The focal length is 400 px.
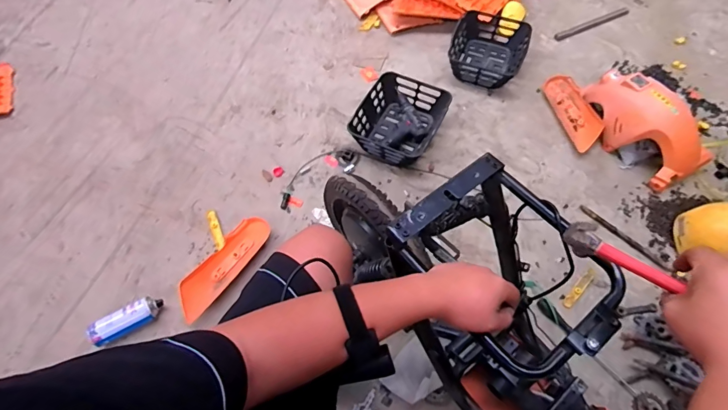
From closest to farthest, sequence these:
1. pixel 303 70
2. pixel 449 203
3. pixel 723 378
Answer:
pixel 723 378
pixel 449 203
pixel 303 70

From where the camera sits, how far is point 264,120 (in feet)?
5.13

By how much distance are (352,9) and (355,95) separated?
565 mm

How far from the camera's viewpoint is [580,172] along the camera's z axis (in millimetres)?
1432

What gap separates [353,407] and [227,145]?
99.9 cm

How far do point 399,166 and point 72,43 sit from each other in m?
1.52

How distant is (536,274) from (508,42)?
3.566 ft

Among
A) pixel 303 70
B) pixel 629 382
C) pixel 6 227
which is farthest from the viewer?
pixel 303 70

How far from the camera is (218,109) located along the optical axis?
5.216 feet

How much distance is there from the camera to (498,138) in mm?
1523

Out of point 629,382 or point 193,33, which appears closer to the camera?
point 629,382

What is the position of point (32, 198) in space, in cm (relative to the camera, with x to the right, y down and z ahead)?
(-110.3, -2.3, 133.9)

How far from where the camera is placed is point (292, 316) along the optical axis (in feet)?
1.38

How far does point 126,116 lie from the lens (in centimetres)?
157.1

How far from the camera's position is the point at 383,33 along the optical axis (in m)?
1.84

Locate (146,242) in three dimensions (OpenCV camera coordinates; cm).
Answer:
(-69.4, 12.1, 128.1)

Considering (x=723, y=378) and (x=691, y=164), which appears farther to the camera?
(x=691, y=164)

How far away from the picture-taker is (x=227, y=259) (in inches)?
48.28

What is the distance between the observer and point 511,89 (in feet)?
5.44

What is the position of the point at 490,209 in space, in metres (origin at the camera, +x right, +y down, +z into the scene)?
(0.220, 0.008, 0.701)

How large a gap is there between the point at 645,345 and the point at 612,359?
93 mm

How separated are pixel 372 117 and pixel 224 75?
666mm

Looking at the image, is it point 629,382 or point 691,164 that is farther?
point 691,164
